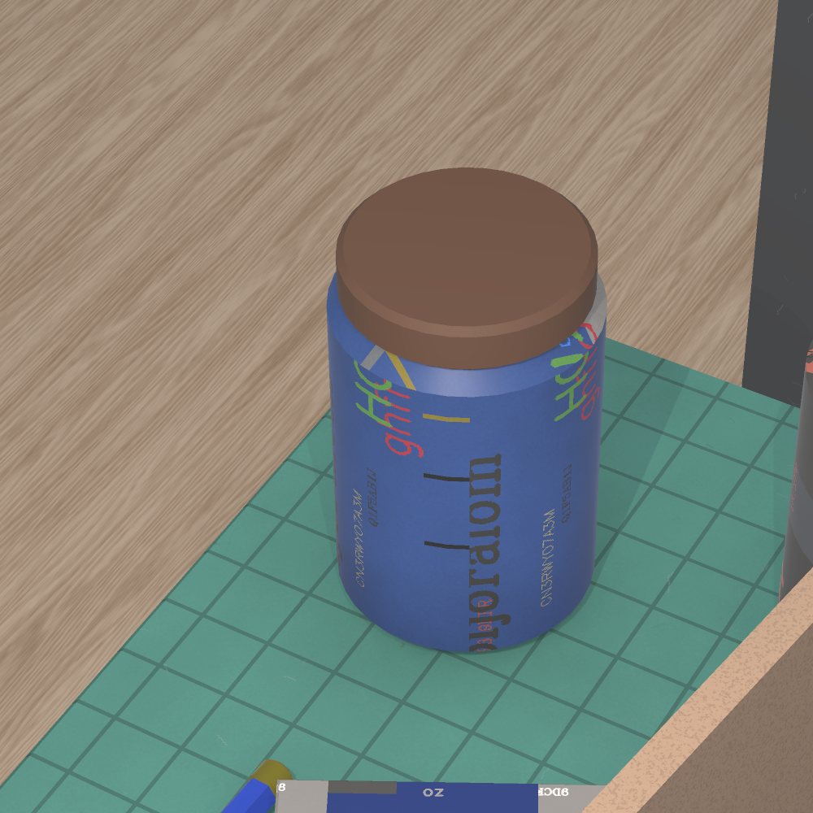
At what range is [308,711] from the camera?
2.566ft

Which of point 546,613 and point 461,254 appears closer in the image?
point 461,254

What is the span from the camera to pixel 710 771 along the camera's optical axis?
1.850 ft

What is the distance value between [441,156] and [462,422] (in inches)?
65.21

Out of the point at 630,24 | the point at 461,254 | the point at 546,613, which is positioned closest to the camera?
the point at 461,254

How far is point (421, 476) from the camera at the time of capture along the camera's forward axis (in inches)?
29.34

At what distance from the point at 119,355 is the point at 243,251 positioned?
156 mm

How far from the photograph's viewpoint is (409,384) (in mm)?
725

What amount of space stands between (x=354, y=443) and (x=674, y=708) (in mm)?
119

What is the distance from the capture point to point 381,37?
2497 millimetres

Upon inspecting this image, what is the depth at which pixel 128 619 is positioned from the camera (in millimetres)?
1985

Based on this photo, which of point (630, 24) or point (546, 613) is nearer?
point (546, 613)

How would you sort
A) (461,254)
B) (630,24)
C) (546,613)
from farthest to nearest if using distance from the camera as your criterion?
(630,24)
(546,613)
(461,254)

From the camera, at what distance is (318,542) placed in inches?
32.69

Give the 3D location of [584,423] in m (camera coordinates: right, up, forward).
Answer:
(0.048, -0.005, 0.753)

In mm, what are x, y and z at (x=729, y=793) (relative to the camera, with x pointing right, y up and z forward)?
(67, -81, 580)

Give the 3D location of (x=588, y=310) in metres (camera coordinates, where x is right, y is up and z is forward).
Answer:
(0.048, 0.025, 0.734)

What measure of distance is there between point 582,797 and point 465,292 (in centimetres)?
13.4

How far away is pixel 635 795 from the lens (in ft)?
1.781

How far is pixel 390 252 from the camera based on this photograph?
2.408ft

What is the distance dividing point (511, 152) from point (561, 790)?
5.525 feet

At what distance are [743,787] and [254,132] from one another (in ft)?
6.075
